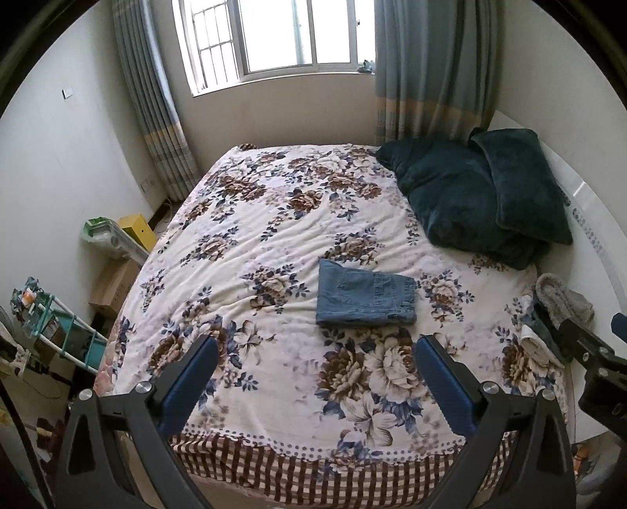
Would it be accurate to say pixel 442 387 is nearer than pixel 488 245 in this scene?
Yes

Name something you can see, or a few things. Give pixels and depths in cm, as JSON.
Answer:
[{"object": "bed", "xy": [274, 235], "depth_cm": 95.4}, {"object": "folded pants", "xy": [364, 293], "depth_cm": 72.9}]

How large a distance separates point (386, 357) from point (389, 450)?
0.270 m

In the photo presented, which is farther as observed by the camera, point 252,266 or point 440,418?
point 252,266

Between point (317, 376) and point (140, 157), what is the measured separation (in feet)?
7.418

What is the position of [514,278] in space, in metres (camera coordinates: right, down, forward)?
(0.820, 0.058, 0.736)

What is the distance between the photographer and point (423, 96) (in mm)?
1169

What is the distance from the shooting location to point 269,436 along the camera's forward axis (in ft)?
1.605

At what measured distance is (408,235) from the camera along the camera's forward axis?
914mm

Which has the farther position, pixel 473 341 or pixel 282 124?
pixel 282 124

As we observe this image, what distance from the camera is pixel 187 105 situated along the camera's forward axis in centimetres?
145.7

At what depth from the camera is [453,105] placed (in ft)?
3.829

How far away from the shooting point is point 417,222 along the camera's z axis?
95.7cm

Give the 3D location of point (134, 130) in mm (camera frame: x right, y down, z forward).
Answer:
(-1586, -1186, 1416)

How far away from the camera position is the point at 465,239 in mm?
795

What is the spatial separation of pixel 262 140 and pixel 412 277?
158.7cm

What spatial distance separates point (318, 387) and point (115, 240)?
152.5 centimetres

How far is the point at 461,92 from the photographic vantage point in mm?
1064
